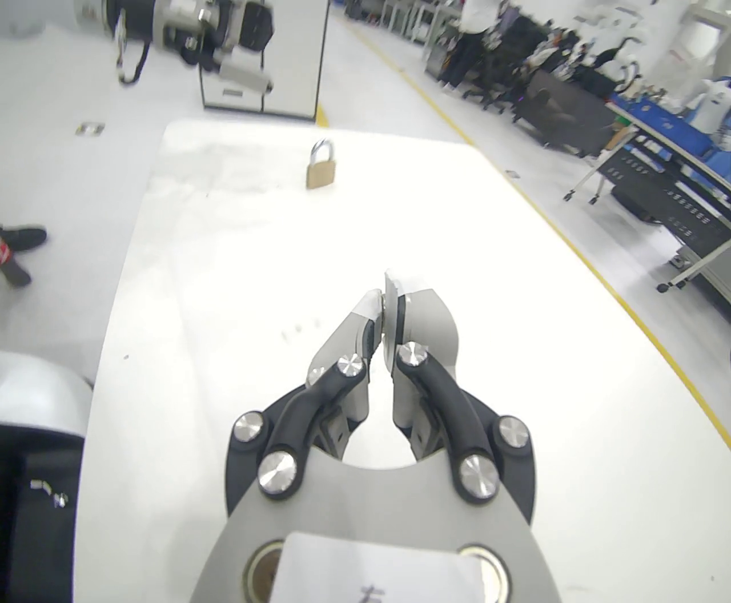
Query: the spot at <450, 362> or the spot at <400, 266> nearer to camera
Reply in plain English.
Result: Looks like the spot at <450, 362>.
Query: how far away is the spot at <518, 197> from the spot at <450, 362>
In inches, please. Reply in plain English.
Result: roughly 20.5in
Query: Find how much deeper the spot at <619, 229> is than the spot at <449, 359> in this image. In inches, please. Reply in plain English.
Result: Around 78.4in deeper.
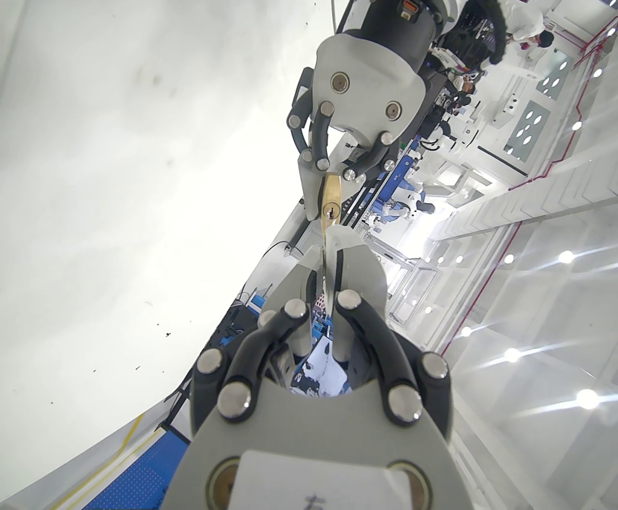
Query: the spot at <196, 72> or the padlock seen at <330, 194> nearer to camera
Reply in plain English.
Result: Looks like the padlock seen at <330, 194>.
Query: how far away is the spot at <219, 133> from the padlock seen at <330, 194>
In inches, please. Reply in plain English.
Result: roughly 7.0in
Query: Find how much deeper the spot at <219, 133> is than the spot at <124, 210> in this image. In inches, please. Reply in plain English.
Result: Around 1.7in deeper.
